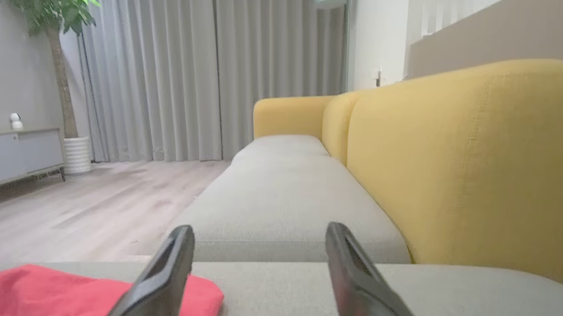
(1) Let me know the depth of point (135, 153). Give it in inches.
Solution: roughly 157.8 in
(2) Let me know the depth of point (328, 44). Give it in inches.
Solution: roughly 150.4 in
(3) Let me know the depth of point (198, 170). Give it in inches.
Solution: roughly 132.7 in
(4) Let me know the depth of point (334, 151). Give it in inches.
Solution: roughly 75.6 in
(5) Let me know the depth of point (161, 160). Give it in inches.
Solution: roughly 156.5 in
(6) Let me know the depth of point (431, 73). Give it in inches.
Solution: roughly 61.5 in
